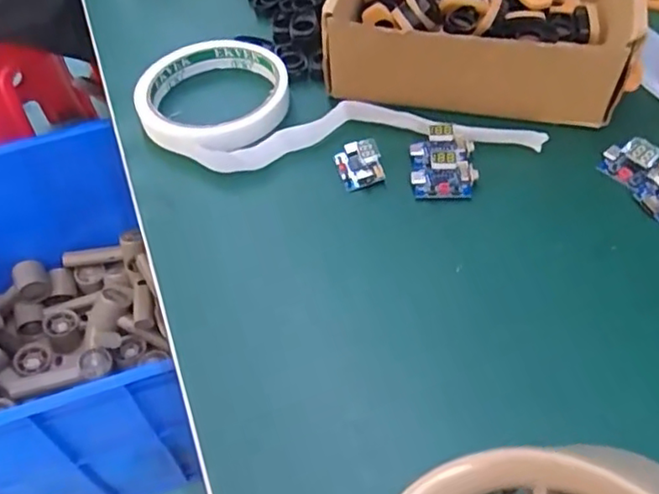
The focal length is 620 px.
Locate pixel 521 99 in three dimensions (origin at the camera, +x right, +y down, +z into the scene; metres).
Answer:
(0.106, -0.081, 0.343)

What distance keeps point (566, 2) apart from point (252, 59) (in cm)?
21.1

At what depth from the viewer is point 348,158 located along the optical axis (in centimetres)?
34.1

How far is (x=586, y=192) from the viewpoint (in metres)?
0.32

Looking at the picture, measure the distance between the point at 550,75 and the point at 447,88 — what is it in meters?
0.05

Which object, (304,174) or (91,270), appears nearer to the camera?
(304,174)

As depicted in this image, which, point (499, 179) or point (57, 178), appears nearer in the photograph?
point (499, 179)

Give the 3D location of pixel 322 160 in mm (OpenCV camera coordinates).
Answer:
(-4, -48, 344)

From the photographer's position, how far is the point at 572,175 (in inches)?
12.96

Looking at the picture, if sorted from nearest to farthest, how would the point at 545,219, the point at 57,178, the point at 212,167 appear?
the point at 545,219 < the point at 212,167 < the point at 57,178

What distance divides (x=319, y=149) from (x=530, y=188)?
0.12 m

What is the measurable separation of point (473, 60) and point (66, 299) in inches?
37.12

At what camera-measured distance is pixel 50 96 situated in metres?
1.31

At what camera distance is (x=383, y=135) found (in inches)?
13.89

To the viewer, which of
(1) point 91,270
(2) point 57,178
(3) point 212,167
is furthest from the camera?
(1) point 91,270

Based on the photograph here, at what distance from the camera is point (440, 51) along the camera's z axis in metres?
0.32

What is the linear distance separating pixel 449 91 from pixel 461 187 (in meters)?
0.06

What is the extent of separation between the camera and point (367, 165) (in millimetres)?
329

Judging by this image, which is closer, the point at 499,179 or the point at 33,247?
the point at 499,179

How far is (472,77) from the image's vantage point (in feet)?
1.10

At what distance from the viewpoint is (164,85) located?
0.39 meters

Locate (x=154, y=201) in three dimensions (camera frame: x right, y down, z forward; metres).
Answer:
(-0.097, -0.025, 0.342)

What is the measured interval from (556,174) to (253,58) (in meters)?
0.20
